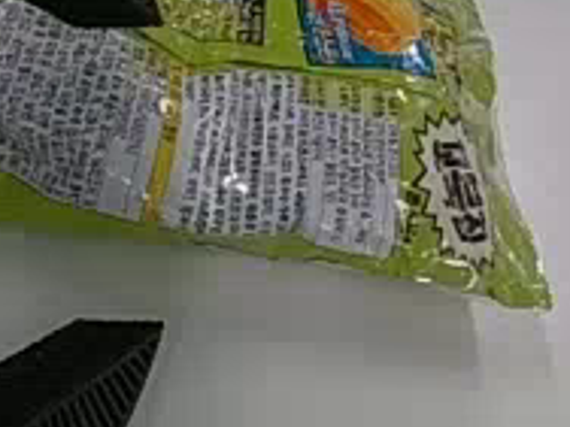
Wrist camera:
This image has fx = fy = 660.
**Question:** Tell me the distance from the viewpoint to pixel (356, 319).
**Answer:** 23.2 cm, roughly.

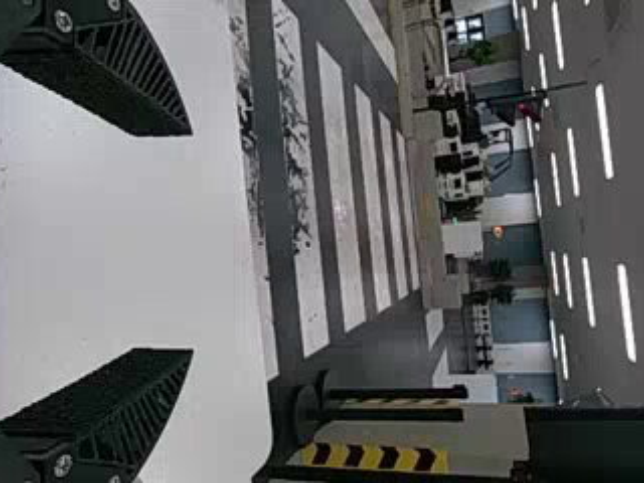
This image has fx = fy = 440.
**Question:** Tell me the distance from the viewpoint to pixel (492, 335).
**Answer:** 1336.3 cm, roughly.

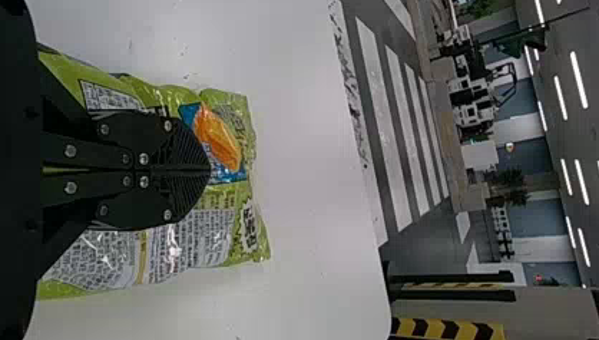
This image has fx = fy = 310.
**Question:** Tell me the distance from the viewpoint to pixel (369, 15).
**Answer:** 359.4 cm, roughly.

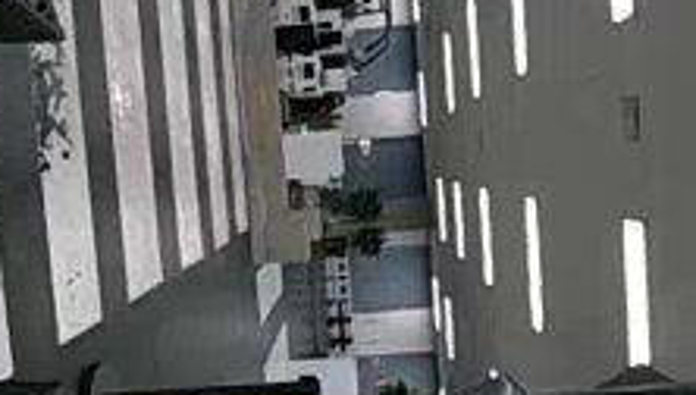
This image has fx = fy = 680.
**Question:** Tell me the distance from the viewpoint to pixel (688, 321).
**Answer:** 350.2 cm, roughly.

